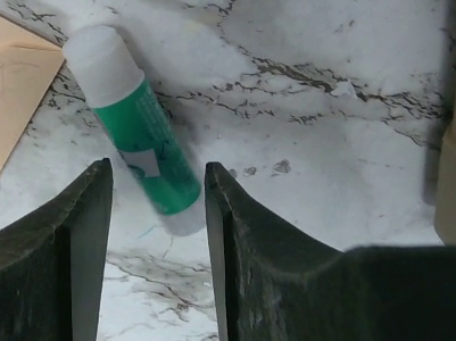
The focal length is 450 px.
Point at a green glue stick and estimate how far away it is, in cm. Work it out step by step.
Position in the image: (117, 91)
Endpoints: (115, 145), (165, 114)
Span in pixels = sqrt((165 - 115)**2 + (145 - 114)**2) = 59 px
Physical span ~ 1.8 cm
Distance = focal length * physical span / span in pixels = 450 * 1.8 / 59 = 13.7 cm
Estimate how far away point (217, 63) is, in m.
0.146
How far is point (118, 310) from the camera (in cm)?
20.5
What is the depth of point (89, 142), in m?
0.156
